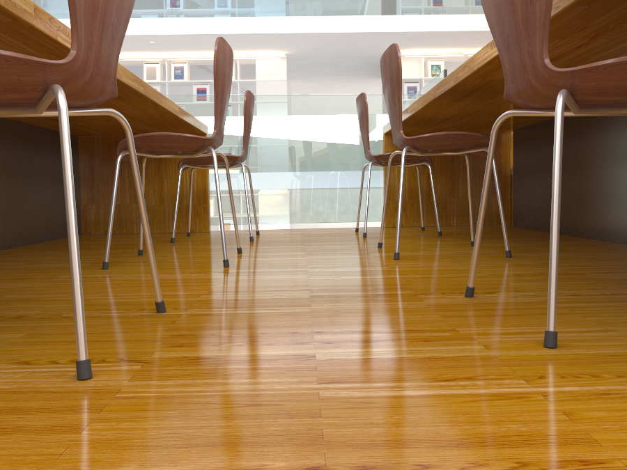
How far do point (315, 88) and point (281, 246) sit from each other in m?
10.6

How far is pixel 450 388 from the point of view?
68 centimetres

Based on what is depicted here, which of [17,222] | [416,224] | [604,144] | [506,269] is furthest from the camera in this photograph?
[416,224]

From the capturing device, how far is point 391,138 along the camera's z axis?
3.67 metres

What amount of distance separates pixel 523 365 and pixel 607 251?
1554mm

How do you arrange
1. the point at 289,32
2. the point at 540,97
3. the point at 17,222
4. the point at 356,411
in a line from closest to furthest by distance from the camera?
the point at 356,411, the point at 540,97, the point at 17,222, the point at 289,32

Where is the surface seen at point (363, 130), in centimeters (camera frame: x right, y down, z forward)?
(25, -52, 305)

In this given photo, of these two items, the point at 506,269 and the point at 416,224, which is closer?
the point at 506,269

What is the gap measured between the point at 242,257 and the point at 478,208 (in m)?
2.04

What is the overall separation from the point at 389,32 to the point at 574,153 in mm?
5939

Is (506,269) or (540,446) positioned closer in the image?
(540,446)

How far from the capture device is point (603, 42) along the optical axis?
1.43 m

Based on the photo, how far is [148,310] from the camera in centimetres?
118

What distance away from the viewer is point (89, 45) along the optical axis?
870 mm

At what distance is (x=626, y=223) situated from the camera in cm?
233

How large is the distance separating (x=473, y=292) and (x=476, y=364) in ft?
1.62

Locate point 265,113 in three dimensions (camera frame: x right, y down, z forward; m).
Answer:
(-0.29, -0.72, 3.65)

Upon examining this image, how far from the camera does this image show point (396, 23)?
26.9ft

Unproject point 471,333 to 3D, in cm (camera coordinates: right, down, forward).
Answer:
(24, 15, 95)

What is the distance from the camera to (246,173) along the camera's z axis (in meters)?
3.66

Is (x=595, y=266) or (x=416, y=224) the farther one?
(x=416, y=224)

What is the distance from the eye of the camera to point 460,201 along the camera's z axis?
3708 millimetres

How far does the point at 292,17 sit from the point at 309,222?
207 inches
